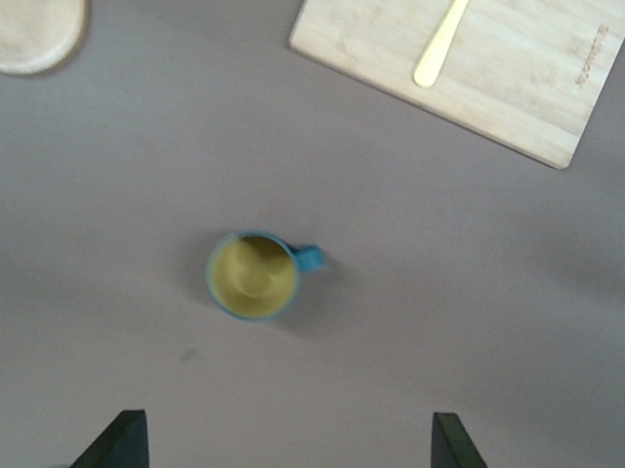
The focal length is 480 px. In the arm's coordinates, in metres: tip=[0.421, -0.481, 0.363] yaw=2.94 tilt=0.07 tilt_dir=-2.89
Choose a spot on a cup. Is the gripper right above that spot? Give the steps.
Cup: at (254, 271)
Spot straight below the gripper: (290, 297)
Offset right in the image ~ -0.039 m
Offset up in the image ~ 0.027 m
Image right, in the arm's axes = (cos(yaw), sin(yaw)) = (cos(2.94), sin(2.94)) = (-0.980, 0.200)
Image up, in the arm's axes = (-sin(yaw), cos(yaw)) = (-0.200, -0.980)
Move = offset right * image right + offset up * image up = -0.039 * (-0.980, 0.200) + 0.027 * (-0.200, -0.980) = (0.033, -0.034) m
Target = tip + move = (0.421, -0.481) + (0.033, -0.034) = (0.454, -0.515) m
Distance to move = sqrt(0.033**2 + (-0.034)**2) = 0.047 m
Lined up (within 0.02 m)? 0.047 >= 0.02, so no
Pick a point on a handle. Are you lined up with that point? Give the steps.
Handle: at (428, 69)
Spot straight below the gripper: (290, 297)
Offset right in the image ~ 0.148 m
Offset up in the image ~ 0.238 m
Image right, in the arm's axes = (cos(yaw), sin(yaw)) = (cos(2.94), sin(2.94)) = (-0.980, 0.200)
Image up, in the arm's axes = (-sin(yaw), cos(yaw)) = (-0.200, -0.980)
Move = offset right * image right + offset up * image up = 0.148 * (-0.980, 0.200) + 0.238 * (-0.200, -0.980) = (-0.193, -0.204) m
Target = tip + move = (0.421, -0.481) + (-0.193, -0.204) = (0.228, -0.685) m
Distance to move = sqrt((-0.193)**2 + (-0.204)**2) = 0.281 m
Lined up (within 0.02 m)? 0.281 >= 0.02, so no
